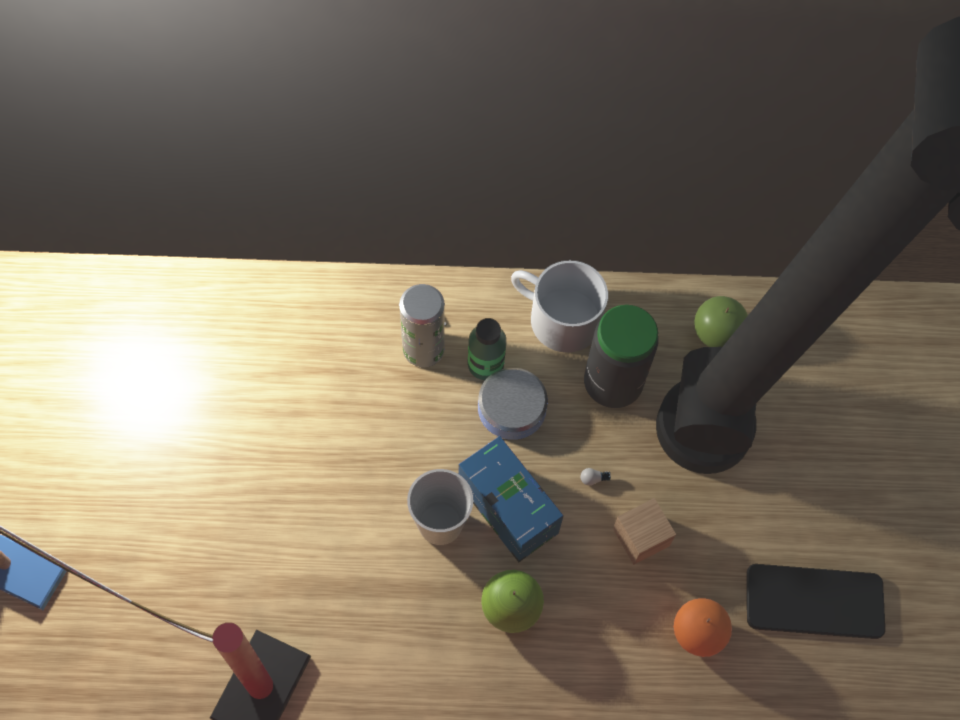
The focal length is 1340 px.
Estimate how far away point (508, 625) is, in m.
1.507
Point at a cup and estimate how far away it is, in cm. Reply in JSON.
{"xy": [440, 505], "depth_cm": 160.8}
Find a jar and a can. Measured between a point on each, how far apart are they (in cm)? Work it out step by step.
Jar: at (621, 356), depth: about 153.3 cm
Can: at (422, 325), depth: about 156.8 cm
Offset in the image plane: about 23.2 cm
Depth offset = 156.8 - 153.3 = 3.5 cm
Straight-line distance = sqrt(offset in the image plane^2 + depth offset^2) = sqrt(23.2^2 + 3.5^2) = 23.5 cm
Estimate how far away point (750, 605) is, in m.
1.564
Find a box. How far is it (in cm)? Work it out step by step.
Location: (510, 499)
Edges: (474, 453), (544, 543)
Size in pixels = sqrt((544 - 474)^2 + (543 - 453)^2) = 114 px
Actual size: about 13.2 cm
Depth = focal length * actual size / size in pixels = 1340 * 13.2 / 114 = 155.2 cm
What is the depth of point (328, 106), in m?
1.898
